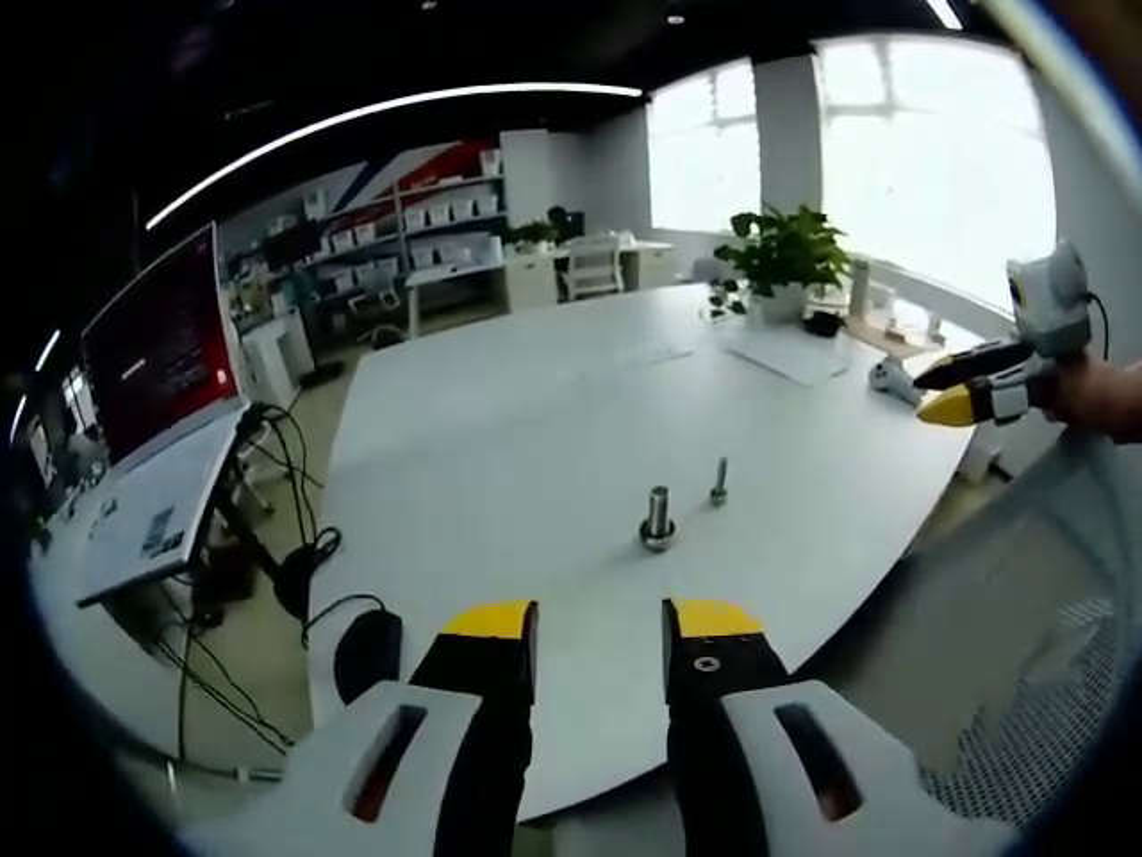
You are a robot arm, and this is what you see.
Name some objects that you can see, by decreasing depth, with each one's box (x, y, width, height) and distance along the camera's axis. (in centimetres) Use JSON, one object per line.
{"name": "white storage bin", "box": [428, 202, 23, 23], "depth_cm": 454.5}
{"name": "white storage bin", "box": [480, 148, 21, 29], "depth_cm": 448.1}
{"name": "white storage bin", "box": [303, 189, 25, 31], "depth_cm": 365.9}
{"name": "green potted plant", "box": [500, 220, 59, 34], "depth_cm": 331.6}
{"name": "white chair", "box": [562, 236, 63, 66], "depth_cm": 319.9}
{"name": "green potted plant", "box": [714, 204, 137, 119], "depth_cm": 86.4}
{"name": "white game controller", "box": [869, 357, 54, 50], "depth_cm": 57.0}
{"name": "metal bolt", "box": [639, 486, 37, 66], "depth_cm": 34.9}
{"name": "black computer mouse", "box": [334, 609, 69, 96], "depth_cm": 24.2}

